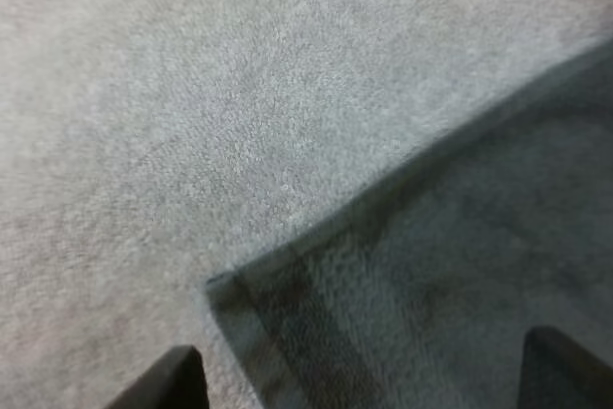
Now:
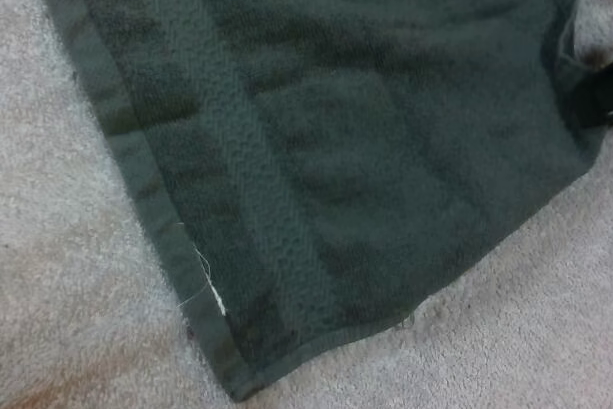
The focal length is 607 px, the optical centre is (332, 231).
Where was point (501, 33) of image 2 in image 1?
out of view
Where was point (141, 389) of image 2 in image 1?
out of view
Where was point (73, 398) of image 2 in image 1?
out of view
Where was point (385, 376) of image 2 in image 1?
out of view
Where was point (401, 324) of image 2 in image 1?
out of view
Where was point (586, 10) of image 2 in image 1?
out of view
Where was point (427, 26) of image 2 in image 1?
out of view
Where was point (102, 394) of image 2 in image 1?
out of view
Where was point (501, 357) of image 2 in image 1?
out of view
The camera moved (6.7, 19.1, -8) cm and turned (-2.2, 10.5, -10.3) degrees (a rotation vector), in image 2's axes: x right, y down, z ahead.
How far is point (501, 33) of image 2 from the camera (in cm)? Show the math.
Same point in image 1: out of view, so can't triangulate
Estimated depth ≈ 34.8 cm
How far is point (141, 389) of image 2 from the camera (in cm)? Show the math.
Same point in image 1: out of view, so can't triangulate
Estimated depth ≈ 26.4 cm
